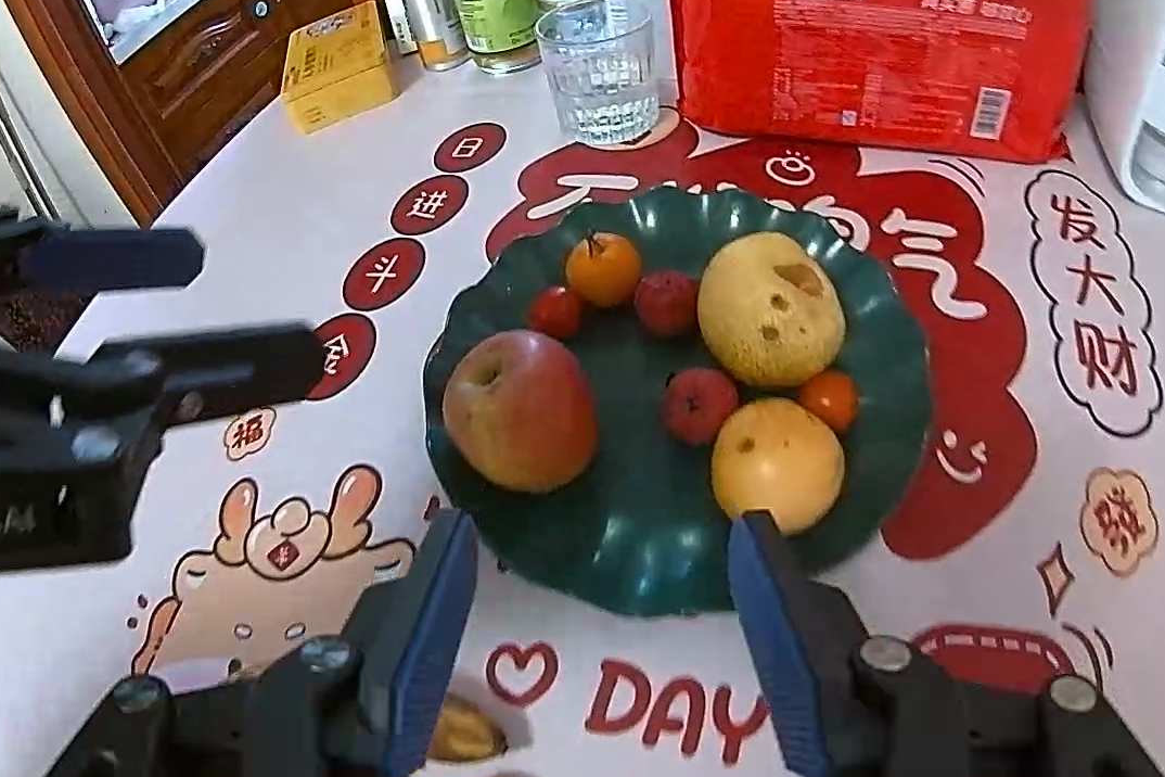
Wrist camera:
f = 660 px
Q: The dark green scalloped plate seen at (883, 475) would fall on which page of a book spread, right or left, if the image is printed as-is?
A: right
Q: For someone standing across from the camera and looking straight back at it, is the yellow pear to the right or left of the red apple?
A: left
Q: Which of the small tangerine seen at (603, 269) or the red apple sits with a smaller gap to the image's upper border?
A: the small tangerine
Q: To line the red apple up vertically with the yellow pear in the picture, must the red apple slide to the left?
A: no
